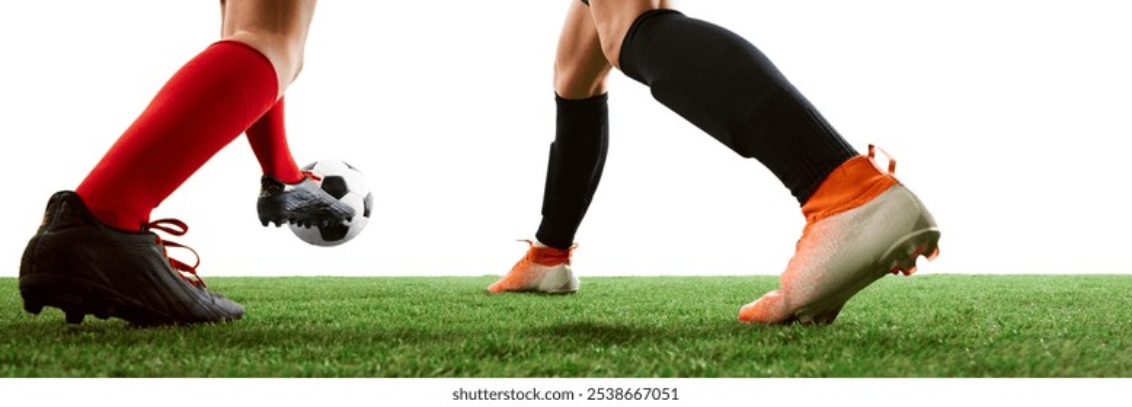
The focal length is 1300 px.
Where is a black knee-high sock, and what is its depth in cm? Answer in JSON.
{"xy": [734, 98], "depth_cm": 174.3}
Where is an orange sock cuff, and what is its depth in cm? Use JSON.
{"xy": [847, 188], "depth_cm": 175.9}
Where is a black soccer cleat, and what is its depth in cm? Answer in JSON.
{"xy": [112, 272], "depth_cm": 178.7}
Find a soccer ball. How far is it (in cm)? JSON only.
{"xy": [344, 192], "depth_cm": 282.3}
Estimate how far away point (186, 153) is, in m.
1.818
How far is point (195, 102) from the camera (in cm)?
182.0
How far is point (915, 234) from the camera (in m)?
1.741
